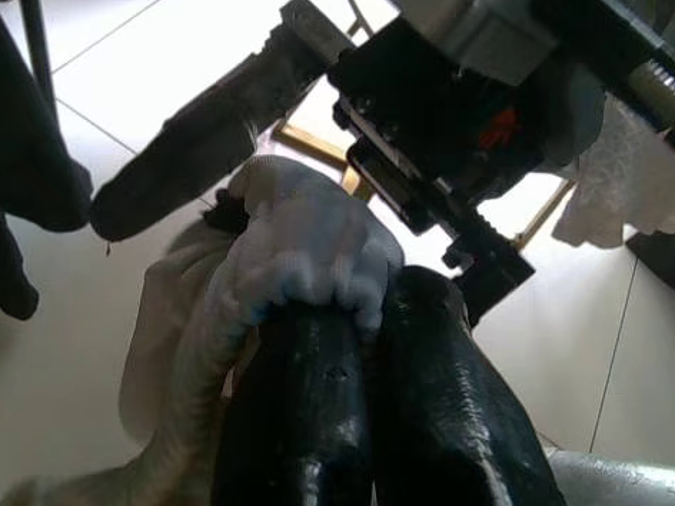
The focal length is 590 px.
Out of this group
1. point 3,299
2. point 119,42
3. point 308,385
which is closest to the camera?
point 308,385

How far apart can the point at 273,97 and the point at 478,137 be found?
2.08 inches

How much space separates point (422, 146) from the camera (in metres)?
0.135

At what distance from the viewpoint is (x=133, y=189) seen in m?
0.150

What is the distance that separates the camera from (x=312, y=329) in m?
0.072

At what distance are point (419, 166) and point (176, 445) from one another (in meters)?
0.081

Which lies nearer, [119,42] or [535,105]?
[535,105]

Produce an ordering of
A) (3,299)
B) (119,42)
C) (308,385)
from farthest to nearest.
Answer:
(119,42)
(3,299)
(308,385)

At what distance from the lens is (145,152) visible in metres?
0.152

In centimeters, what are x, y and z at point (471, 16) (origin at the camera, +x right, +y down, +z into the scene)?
(2.0, -3.5, 8.5)

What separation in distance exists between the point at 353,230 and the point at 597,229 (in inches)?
29.64

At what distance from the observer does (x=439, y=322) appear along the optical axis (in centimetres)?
7.5

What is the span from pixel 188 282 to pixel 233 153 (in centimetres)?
4.4

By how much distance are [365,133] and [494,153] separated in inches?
1.26

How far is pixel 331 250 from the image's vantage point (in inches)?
3.15

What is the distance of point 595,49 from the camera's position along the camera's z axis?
86 mm

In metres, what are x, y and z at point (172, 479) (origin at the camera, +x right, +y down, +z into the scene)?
(-0.026, 0.035, 0.091)

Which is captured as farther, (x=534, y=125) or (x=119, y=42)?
(x=119, y=42)

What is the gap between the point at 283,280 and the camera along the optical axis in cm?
7.6

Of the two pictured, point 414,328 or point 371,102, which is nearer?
point 414,328

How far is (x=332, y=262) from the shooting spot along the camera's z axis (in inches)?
3.09

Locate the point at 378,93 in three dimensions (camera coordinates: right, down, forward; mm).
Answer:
(10, -38, 135)
